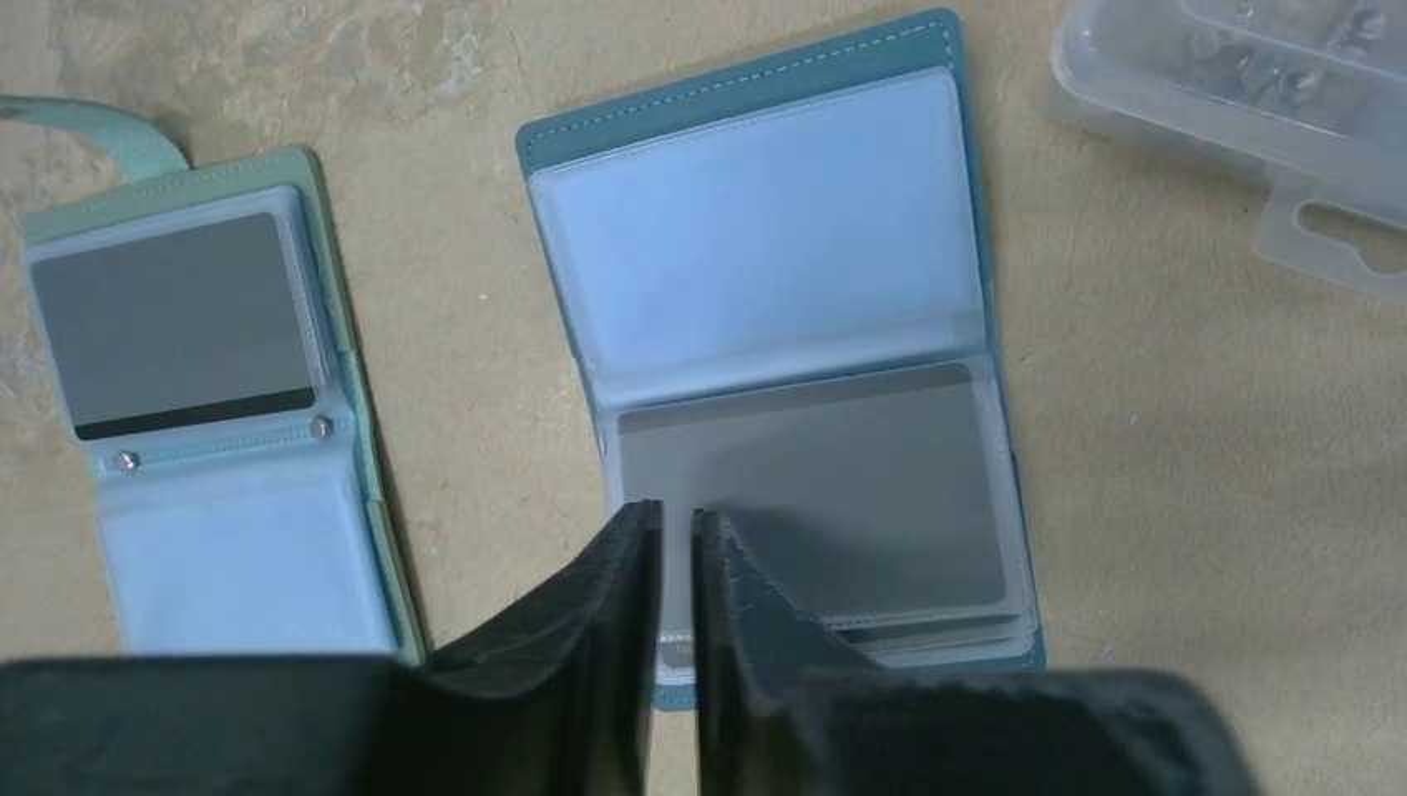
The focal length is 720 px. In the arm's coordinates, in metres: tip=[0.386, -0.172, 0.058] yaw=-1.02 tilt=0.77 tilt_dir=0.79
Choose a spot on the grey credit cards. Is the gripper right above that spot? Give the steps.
Grey credit cards: pixel (830, 481)
Where the gripper would land: (720, 479)
Offset right in the picture ≈ 0.030 m
Offset up in the picture ≈ 0.004 m
Picture right, in the arm's axes = (cos(yaw), sin(yaw)) = (cos(-1.02), sin(-1.02)) = (0.523, -0.852)
Picture up, in the arm's axes = (-sin(yaw), cos(yaw)) = (0.852, 0.523)
Move = offset right × picture right + offset up × picture up = 0.030 × (0.523, -0.852) + 0.004 × (0.852, 0.523) = (0.019, -0.023) m
Target = tip + move = (0.386, -0.172) + (0.019, -0.023) = (0.405, -0.195) m
Length of the move = √(0.019² + (-0.023)²) = 0.030 m
Lined up (within 0.02 m)? 0.030 ≥ 0.02, so no
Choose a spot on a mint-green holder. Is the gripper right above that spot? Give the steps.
Mint-green holder: pixel (199, 415)
Where the gripper would land: (720, 479)
Offset right in the picture ≈ -0.151 m
Offset up in the picture ≈ 0.013 m
Picture right, in the arm's axes = (cos(yaw), sin(yaw)) = (cos(-1.02), sin(-1.02)) = (0.523, -0.852)
Picture up, in the arm's axes = (-sin(yaw), cos(yaw)) = (0.852, 0.523)
Move = offset right × picture right + offset up × picture up = -0.151 × (0.523, -0.852) + 0.013 × (0.852, 0.523) = (-0.068, 0.135) m
Target = tip + move = (0.386, -0.172) + (-0.068, 0.135) = (0.318, -0.037) m
Length of the move = √((-0.068)² + 0.135²) = 0.151 m
Lined up (within 0.02 m)? 0.151 ≥ 0.02, so no
